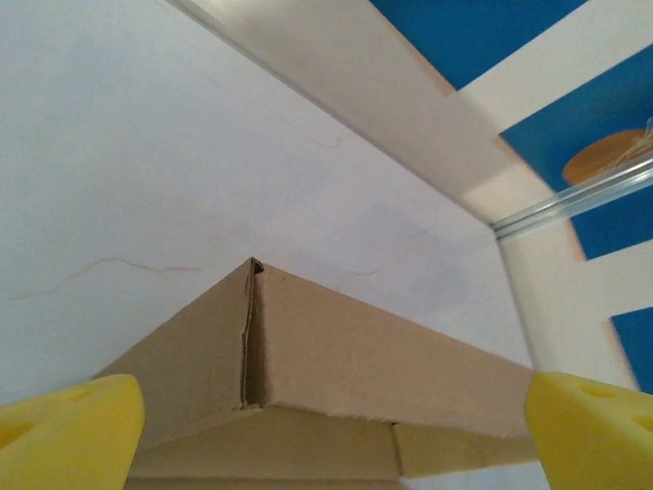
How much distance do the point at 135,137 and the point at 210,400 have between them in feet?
0.849

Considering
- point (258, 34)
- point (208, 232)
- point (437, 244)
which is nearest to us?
point (208, 232)

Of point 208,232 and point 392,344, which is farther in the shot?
point 208,232

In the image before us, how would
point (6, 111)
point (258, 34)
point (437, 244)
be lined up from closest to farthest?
point (6, 111) < point (258, 34) < point (437, 244)

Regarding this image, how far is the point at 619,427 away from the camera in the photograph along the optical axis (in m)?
0.065

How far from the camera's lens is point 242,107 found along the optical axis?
1.374 ft

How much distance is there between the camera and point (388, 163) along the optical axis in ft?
1.996

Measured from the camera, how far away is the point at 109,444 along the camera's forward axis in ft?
0.269

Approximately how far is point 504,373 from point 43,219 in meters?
0.296

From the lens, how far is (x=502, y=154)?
2.237 feet

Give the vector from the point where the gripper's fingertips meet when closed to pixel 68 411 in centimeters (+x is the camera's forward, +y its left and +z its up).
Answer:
(-2.0, 4.9, 0.4)

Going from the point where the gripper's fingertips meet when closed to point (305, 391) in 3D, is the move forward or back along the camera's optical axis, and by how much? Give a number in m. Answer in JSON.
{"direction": "forward", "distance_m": 0.034}

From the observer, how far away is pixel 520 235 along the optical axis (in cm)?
85.6

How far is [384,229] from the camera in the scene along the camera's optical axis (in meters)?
0.524

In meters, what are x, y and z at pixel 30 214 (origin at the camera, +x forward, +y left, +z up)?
(0.240, 0.179, 0.018)

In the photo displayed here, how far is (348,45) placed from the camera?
1.615 ft

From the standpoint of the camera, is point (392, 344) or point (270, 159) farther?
point (270, 159)

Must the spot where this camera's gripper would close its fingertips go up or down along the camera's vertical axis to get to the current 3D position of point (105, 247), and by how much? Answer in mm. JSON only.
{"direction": "up", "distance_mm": 33}

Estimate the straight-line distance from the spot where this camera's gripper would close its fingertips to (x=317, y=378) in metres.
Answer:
0.043

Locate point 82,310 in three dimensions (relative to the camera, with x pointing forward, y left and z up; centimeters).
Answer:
(23.9, 14.7, -4.0)

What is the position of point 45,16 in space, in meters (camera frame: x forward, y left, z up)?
(0.300, 0.212, 0.171)

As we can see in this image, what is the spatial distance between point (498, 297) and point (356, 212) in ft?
1.204

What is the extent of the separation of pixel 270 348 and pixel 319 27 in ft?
1.472

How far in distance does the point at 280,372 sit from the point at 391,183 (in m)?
0.496

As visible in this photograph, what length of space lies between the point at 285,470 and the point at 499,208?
0.698 meters

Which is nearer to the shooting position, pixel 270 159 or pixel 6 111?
pixel 6 111

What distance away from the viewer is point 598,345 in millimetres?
694
